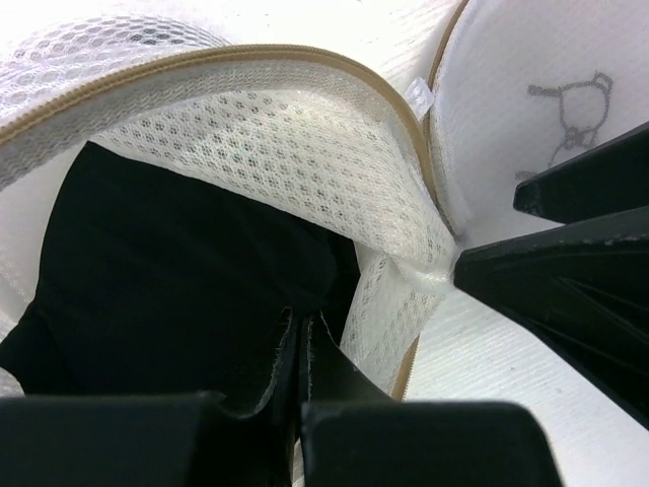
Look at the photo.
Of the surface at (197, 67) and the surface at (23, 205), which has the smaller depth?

the surface at (197, 67)

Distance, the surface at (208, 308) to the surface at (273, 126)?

about 10.6 cm

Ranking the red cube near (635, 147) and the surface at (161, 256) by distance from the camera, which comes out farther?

I don't see a red cube.

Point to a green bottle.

I can't spot any green bottle.

